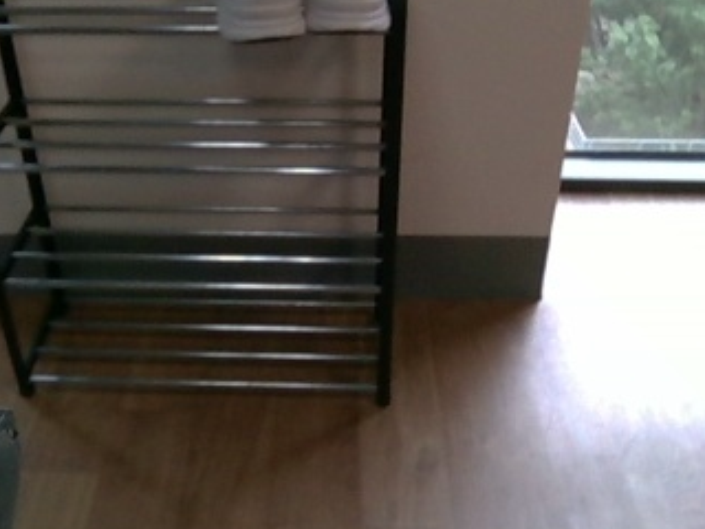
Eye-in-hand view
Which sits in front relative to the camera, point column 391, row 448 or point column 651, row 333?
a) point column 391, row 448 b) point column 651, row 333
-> a)
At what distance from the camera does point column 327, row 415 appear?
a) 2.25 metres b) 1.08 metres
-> b)
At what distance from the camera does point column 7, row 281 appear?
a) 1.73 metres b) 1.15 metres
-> b)
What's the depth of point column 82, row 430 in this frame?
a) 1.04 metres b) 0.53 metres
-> a)
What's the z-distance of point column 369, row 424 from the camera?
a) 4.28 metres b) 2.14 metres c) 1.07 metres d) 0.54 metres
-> c)
